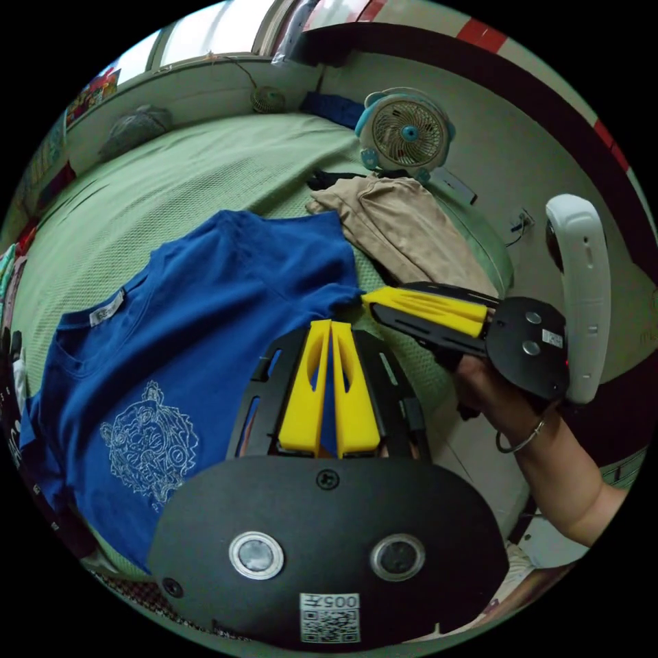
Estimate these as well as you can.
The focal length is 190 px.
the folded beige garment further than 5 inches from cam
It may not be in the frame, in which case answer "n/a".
yes

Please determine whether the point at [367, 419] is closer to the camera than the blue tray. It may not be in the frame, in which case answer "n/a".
n/a

